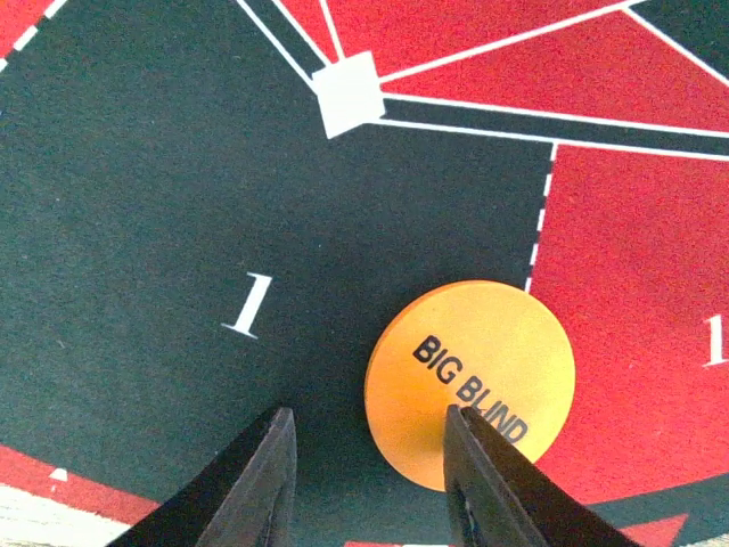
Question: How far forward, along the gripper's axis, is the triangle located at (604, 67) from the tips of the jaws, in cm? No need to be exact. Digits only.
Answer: 3

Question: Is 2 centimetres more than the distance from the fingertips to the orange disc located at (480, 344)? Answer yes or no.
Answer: No.

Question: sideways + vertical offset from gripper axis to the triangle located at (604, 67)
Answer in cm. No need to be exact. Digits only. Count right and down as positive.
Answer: (5, -7)

